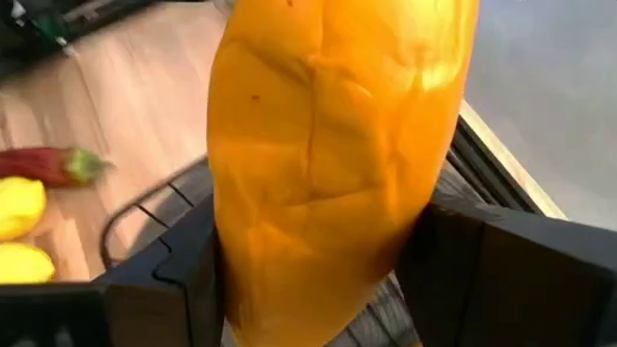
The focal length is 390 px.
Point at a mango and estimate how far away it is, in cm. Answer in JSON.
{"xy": [343, 125], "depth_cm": 6.7}
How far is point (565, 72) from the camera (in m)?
1.294
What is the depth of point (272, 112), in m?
0.070
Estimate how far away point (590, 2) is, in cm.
140.0
